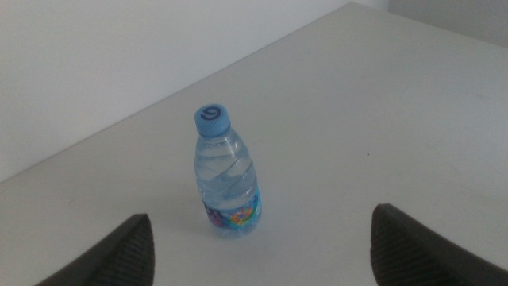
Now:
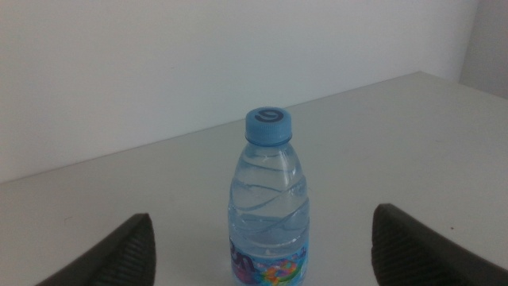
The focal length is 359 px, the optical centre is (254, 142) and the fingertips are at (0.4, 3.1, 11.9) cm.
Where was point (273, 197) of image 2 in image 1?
[226, 168]
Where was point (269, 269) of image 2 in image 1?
[233, 215]
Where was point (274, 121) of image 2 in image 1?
[215, 117]
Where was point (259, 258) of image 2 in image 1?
[225, 210]
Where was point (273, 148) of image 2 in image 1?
[219, 136]
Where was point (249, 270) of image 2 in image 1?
[220, 218]
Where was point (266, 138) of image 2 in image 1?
[212, 131]
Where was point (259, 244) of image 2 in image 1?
[223, 201]
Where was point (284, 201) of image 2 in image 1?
[234, 168]
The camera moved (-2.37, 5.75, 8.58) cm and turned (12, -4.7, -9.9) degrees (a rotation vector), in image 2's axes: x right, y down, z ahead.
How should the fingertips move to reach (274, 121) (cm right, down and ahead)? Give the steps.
Same point in image 1: (215, 117)
Lens distortion: small
With the camera's turn undone = (215, 117) rotated by (-12, 4.7, 9.9) degrees = (243, 188)
Parallax in y = 188 − 121 = 67 px
Pixels from centre = 188 − 142 = 46 px
Depth = (focal length × move down − pixels from centre × move ahead) ÷ parallax = (359 × 5.75 − 46 × 8.58) ÷ 67 = (2064.25 − 394.68) ÷ 67 = 1669.57 ÷ 67 = 24.9 cm
Right of the camera = (x − centre x) × depth ÷ focal length = (274 − 254) × 24.9 ÷ 359 = 1.4 cm
Down from the camera = (y − centre y) × depth ÷ focal length = (121 − 142) × 24.9 ÷ 359 = -1.5 cm
From the fingertips = (right, down, depth) − fingertips = (1.4, -1.5, 24.9) − (0.4, 3.1, 11.9) = (1.0, -4.6, 13.0) cm
Would closing now pinch that exact spot? no
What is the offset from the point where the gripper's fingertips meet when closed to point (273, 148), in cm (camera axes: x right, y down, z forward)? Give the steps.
Same point in image 1: (219, 136)
Lens distortion: small
With the camera's turn undone = (219, 136) rotated by (-12, 4.7, 9.9) degrees = (243, 208)
Parallax in y = 208 − 148 = 60 px
Pixels from centre = 208 − 142 = 66 px
Depth = (focal length × move down − pixels from centre × move ahead) ÷ parallax = (359 × 5.75 − 66 × 8.58) ÷ 60 = (2064.25 − 566.28) ÷ 60 = 1497.97 ÷ 60 = 25.0 cm
Right of the camera = (x − centre x) × depth ÷ focal length = (273 − 254) × 25.0 ÷ 359 = 1.3 cm
Down from the camera = (y − centre y) × depth ÷ focal length = (148 − 142) × 25.0 ÷ 359 = 0.4 cm
From the fingertips = (right, down, depth) − fingertips = (1.3, 0.4, 25.0) − (0.4, 3.1, 11.9) = (0.9, -2.7, 13.1) cm
Would closing now pinch that exact spot? no
